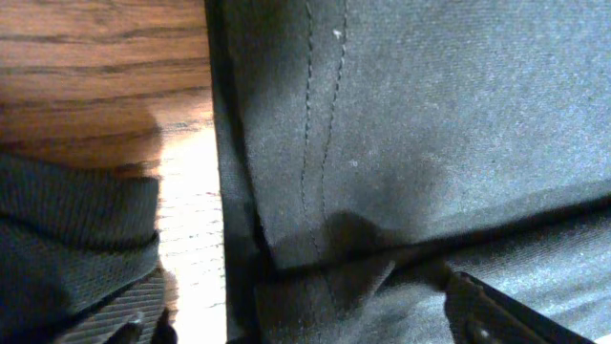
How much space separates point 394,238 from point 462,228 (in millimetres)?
28

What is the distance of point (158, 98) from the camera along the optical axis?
2.74 inches

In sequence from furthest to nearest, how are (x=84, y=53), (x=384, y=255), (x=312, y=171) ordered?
(x=384, y=255)
(x=312, y=171)
(x=84, y=53)

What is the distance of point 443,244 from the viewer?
0.370ft

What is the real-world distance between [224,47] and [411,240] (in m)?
0.09

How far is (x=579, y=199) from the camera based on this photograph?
0.12 metres

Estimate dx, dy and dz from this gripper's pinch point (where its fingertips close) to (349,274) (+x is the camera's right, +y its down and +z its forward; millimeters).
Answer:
(15, -1, 5)

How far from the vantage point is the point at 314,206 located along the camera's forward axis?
0.09 metres

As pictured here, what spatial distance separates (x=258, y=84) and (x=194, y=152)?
0.03 metres

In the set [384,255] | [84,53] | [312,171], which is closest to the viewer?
[84,53]

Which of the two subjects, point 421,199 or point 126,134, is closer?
point 126,134

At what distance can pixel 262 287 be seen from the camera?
0.323 ft

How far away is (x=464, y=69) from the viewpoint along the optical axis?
8.0 cm

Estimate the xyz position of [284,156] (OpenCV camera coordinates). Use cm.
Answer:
(-0.5, -0.4, 7.9)

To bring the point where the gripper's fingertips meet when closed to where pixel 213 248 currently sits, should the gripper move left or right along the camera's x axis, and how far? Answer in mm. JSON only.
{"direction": "left", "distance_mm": 27}

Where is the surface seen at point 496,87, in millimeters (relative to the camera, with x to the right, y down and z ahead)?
(53, -24, 86)

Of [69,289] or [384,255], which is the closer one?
[69,289]

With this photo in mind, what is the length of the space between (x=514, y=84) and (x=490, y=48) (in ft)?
0.05

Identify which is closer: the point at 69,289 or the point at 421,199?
the point at 69,289

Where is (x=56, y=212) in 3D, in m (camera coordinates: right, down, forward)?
(-0.055, 0.009, 0.068)

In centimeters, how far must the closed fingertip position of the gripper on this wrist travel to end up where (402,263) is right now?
3.7

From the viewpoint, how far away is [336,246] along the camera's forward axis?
3.91 inches

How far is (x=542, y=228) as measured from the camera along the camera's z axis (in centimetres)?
12.5

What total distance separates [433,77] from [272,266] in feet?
0.23

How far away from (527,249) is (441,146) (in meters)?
0.07

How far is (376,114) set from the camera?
0.08 meters
